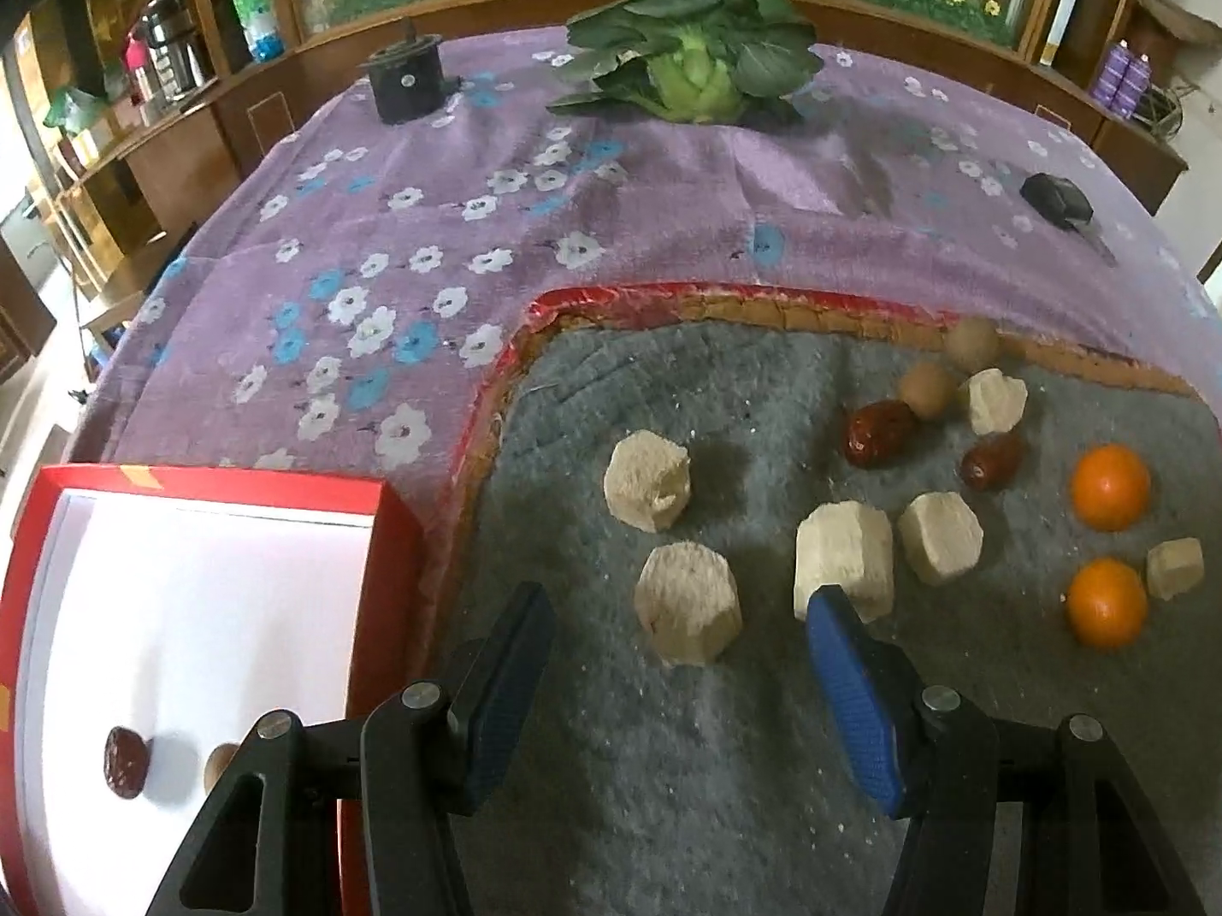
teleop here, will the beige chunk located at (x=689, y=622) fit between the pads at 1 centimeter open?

No.

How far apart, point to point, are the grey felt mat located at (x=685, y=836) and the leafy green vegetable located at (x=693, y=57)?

Approximately 36.4 centimeters.

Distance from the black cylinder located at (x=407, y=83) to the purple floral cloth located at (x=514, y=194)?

Approximately 19.2 centimeters.

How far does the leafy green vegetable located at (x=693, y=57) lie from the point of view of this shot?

Approximately 24.5 centimeters.

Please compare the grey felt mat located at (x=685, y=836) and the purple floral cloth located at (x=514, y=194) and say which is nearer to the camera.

The grey felt mat.

